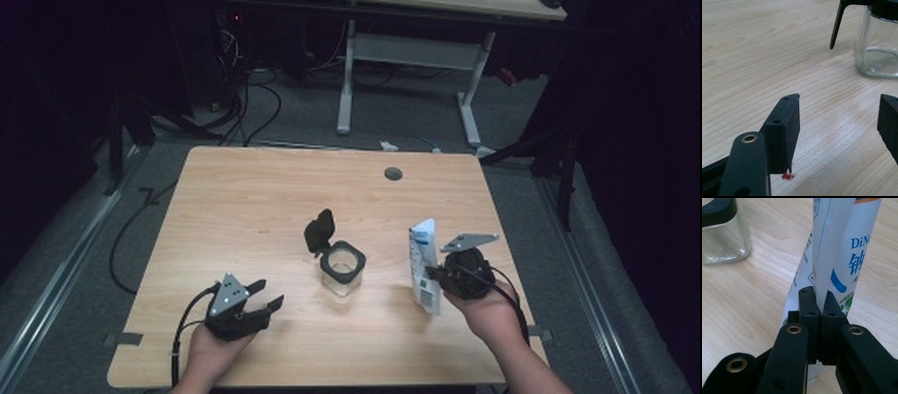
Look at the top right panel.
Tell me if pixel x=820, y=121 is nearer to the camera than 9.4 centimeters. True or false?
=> false
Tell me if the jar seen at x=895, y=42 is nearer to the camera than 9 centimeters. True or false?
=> false
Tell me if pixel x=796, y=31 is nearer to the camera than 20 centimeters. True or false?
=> false
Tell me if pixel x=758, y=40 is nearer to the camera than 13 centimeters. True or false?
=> false
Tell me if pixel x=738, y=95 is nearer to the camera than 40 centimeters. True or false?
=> true
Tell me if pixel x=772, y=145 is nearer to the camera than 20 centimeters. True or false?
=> true
